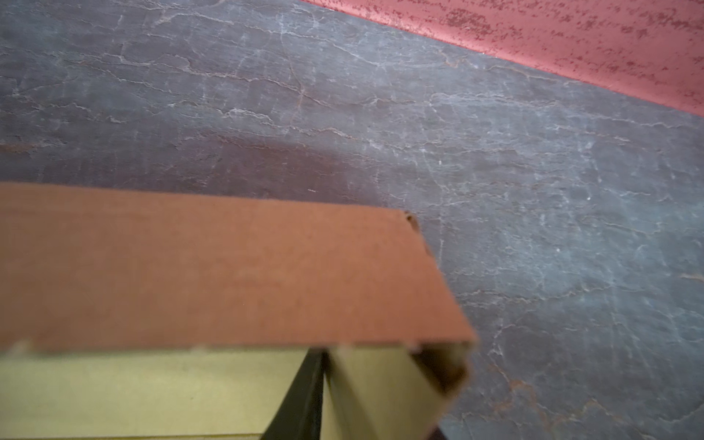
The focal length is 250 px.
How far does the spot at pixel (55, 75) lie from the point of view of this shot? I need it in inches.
8.5 in

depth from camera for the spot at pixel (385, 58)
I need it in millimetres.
259 mm

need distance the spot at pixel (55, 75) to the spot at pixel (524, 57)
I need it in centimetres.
47.5 cm

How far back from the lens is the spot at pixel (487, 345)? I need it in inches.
6.5 in

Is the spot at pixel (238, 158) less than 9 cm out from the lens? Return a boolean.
False

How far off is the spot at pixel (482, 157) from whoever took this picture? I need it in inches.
8.7 in

